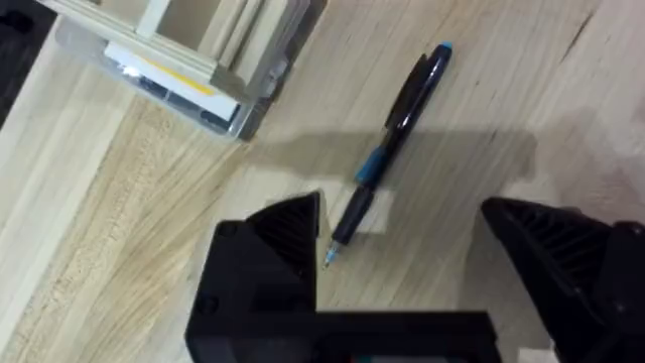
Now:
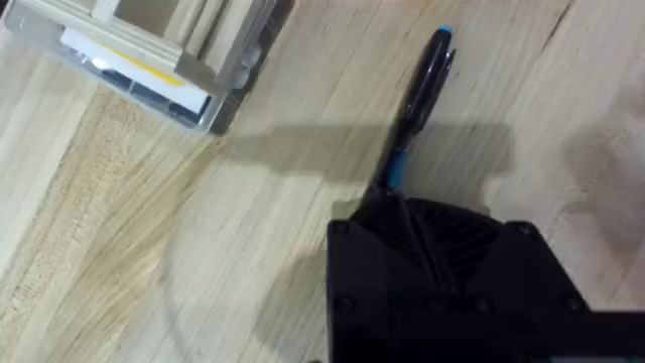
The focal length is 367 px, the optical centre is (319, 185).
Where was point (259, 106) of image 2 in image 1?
[284, 113]
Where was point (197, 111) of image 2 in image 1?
[226, 118]
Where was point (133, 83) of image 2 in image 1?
[169, 92]
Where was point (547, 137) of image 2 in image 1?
[568, 145]
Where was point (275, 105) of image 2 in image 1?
[300, 112]
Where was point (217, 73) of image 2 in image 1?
[246, 83]
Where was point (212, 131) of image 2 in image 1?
[240, 137]
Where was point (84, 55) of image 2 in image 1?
[125, 67]
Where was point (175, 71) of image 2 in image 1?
[210, 82]
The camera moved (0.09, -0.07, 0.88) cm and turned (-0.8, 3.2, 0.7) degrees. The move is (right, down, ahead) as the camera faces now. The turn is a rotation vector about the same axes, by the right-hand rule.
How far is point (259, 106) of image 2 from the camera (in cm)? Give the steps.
Match in image 1: (284, 113)
Lens distortion: small
Corrected for the turn = (284, 113) rotated by (0.8, -3.2, -0.7) degrees = (262, 108)
Shift in x = 262 - 259 = 3 px, too small to triangulate
Estimated depth: about 22.0 cm
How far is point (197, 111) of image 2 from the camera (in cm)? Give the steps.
Match in image 1: (226, 118)
Lens distortion: small
Corrected for the turn = (226, 118) rotated by (0.8, -3.2, -0.7) degrees = (203, 113)
Shift in x = 203 - 197 = 6 px, too small to triangulate
Estimated depth: about 18.7 cm
